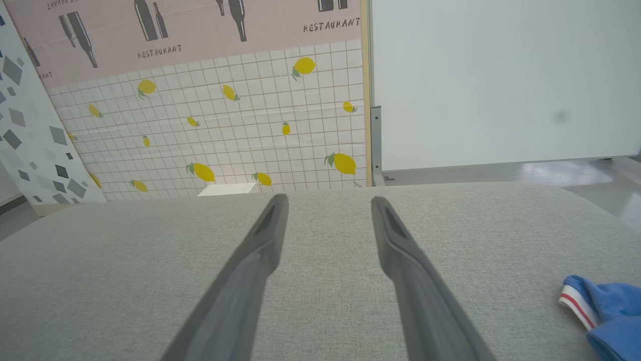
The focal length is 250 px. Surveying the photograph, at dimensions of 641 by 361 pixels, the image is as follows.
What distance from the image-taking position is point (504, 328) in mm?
198

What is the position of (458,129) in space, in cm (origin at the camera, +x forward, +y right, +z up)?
(101.7, 56.9, 20.5)

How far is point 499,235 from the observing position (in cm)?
29.5

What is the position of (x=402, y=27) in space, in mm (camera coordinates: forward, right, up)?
(874, 291, 541)

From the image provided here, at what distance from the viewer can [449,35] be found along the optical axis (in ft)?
2.858

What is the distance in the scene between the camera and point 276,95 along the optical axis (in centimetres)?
86.5

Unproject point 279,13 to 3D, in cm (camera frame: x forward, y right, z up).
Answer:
(75.2, -12.8, 51.1)

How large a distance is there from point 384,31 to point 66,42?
115.9 cm

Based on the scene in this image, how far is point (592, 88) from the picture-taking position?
89.5 centimetres

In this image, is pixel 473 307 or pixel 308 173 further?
pixel 308 173

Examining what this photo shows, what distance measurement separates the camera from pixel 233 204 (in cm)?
44.7

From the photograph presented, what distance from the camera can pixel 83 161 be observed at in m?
1.085

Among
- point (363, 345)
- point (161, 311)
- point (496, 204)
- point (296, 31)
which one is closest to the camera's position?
point (363, 345)

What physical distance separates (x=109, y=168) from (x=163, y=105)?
458 millimetres

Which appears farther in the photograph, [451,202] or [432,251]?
[451,202]

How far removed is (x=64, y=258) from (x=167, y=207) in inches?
6.38

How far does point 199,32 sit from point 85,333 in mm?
863

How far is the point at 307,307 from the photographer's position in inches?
9.24

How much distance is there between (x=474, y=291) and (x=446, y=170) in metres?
0.979

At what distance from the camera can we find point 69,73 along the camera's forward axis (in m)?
0.898

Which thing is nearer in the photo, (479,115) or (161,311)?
(161,311)

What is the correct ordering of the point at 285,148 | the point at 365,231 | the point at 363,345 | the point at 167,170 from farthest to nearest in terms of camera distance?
the point at 167,170
the point at 285,148
the point at 365,231
the point at 363,345

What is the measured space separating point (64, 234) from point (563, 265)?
2.372ft
